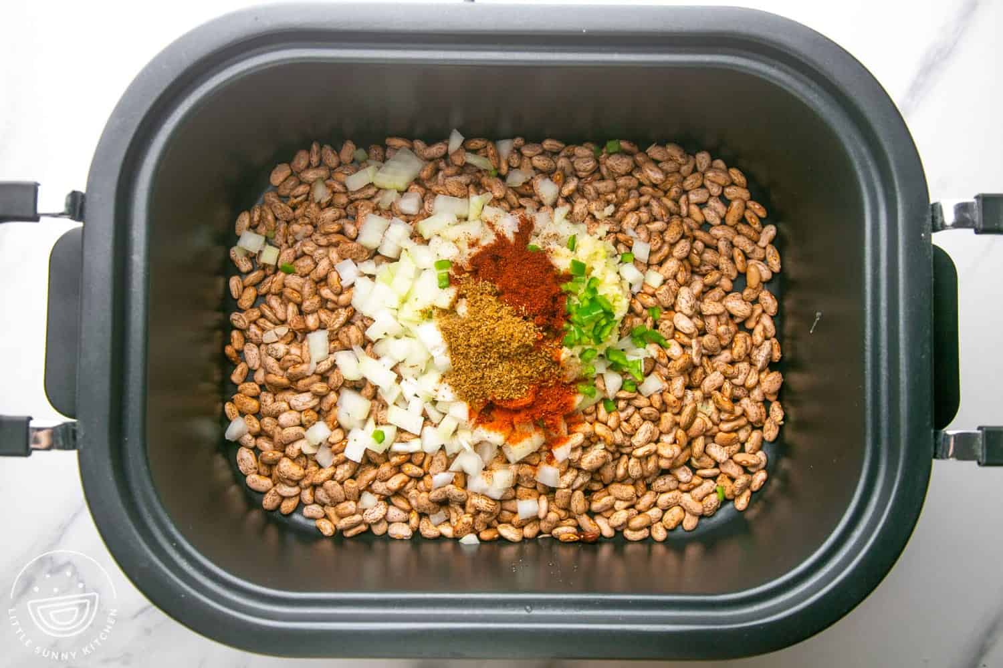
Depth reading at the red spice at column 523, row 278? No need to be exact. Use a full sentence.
The image puts the red spice at column 523, row 278 at a depth of 0.48 m.
